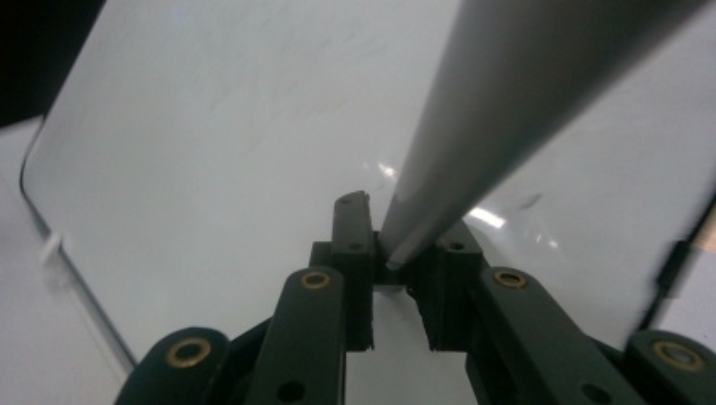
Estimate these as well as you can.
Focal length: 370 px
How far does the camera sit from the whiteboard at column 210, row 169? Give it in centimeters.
The depth is 18.1 cm.

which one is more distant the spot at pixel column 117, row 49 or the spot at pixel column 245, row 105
Probably the spot at pixel column 117, row 49.

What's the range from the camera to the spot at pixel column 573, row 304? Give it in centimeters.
Roughly 13.8 cm.

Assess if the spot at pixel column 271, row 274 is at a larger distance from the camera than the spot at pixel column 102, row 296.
no

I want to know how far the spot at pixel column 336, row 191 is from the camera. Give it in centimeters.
Estimated at 14.1 cm.

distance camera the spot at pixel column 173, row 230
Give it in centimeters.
18.2 cm.

